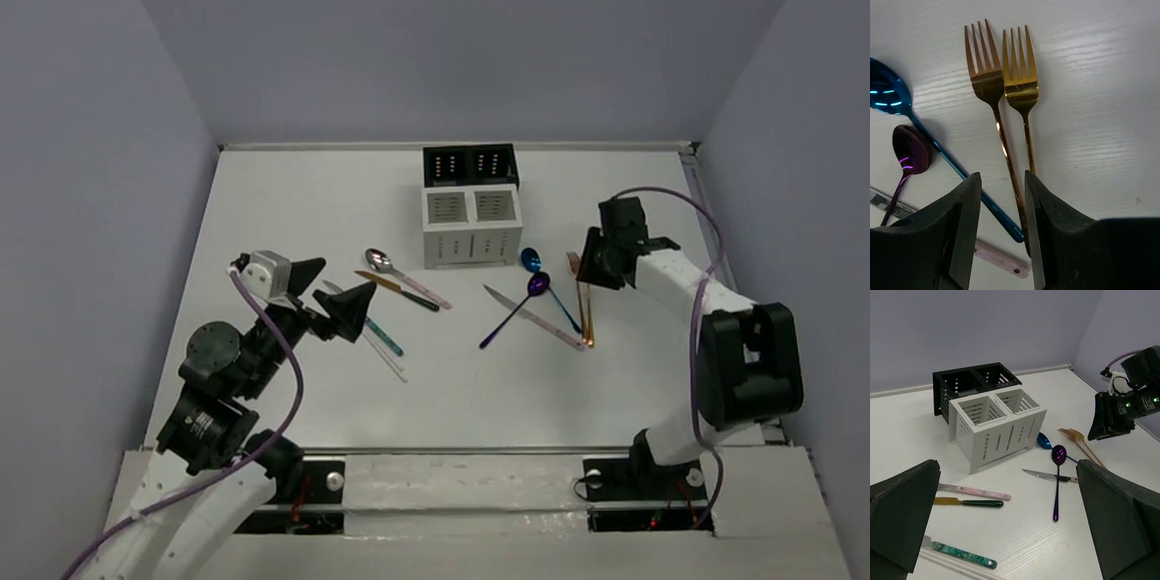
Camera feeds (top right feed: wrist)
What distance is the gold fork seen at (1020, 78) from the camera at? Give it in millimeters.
Around 172 mm.
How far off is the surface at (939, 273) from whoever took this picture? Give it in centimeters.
Around 6.7 cm.
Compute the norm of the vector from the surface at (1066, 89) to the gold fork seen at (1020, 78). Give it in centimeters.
Around 3.9 cm.
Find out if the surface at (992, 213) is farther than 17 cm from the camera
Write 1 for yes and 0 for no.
1
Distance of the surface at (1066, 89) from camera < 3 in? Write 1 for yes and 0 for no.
0
